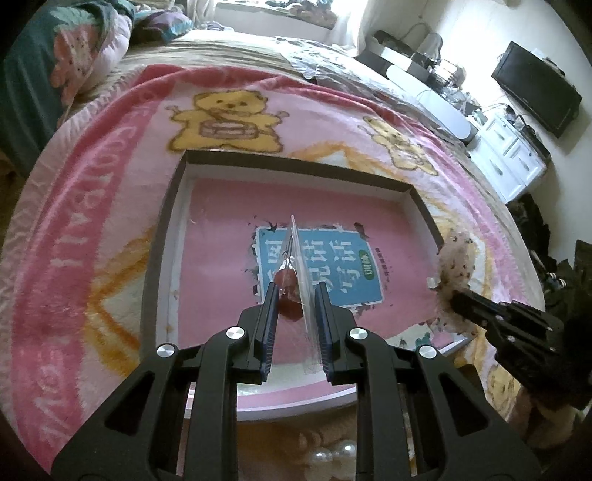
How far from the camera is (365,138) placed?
0.413 metres

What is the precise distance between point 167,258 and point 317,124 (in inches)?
13.52

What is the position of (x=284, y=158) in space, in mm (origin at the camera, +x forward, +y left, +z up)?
(237, 12, 83)

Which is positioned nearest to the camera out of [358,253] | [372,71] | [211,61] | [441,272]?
[441,272]

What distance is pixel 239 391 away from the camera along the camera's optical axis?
0.428ft

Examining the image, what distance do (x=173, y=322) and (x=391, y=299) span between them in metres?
0.202

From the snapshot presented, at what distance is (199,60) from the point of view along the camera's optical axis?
1.619ft

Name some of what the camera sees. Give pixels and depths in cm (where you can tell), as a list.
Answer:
- tray [296, 165]: 24.5 cm
- blue label [333, 266]: 21.4 cm
- pink blanket [93, 222]
- red pendant [288, 292]
- clear bag [301, 266]

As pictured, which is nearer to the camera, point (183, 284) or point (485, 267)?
point (183, 284)

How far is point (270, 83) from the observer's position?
0.417 metres

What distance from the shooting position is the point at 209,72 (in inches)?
14.11

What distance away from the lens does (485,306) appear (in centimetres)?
12.9

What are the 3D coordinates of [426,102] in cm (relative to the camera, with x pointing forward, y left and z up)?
(143.0, -109.4, 111.1)

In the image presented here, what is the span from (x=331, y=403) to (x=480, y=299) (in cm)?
14.6

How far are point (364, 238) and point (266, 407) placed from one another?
19.8 centimetres

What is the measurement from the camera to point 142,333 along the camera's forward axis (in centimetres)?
10.4

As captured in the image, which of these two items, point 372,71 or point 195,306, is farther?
point 372,71

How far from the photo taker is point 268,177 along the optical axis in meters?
0.244
